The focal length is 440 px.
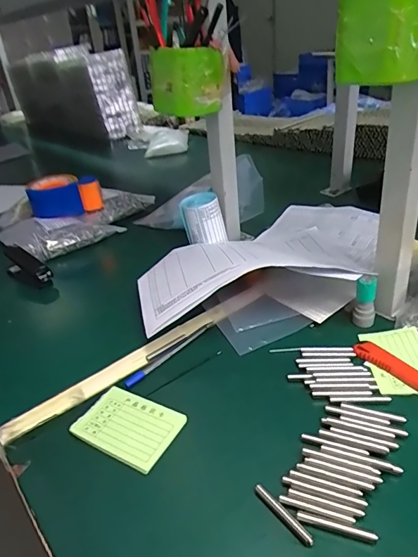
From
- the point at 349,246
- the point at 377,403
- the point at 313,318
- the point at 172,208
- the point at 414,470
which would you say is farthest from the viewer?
the point at 172,208

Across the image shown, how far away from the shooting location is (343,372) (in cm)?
46.4

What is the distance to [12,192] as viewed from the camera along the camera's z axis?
1.153 m

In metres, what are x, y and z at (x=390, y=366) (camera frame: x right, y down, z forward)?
(0.196, 0.095, 0.470)

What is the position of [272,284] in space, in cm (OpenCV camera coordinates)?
(9.1, 0.9, 62.2)

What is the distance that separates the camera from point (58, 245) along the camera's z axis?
819 mm

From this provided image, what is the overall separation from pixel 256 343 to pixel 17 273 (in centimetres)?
48.4

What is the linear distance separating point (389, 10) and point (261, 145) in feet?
3.744

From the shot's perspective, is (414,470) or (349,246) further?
(349,246)

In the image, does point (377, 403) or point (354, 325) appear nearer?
point (377, 403)

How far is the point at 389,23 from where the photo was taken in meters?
0.337

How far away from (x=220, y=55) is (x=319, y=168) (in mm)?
764

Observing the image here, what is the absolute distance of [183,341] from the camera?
54.8 cm

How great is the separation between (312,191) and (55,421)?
3.416ft

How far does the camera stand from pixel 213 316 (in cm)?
58.3

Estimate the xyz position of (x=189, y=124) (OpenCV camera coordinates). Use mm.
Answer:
(-74, -590, 1670)

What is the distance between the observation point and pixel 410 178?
1.487 feet

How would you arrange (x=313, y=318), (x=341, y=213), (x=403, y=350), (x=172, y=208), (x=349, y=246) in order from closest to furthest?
(x=403, y=350) → (x=313, y=318) → (x=349, y=246) → (x=341, y=213) → (x=172, y=208)

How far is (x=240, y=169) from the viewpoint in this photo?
793 millimetres

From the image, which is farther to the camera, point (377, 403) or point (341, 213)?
point (341, 213)

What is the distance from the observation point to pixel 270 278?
63.4 cm

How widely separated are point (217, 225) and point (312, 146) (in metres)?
0.700

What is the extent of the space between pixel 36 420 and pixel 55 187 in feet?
1.790
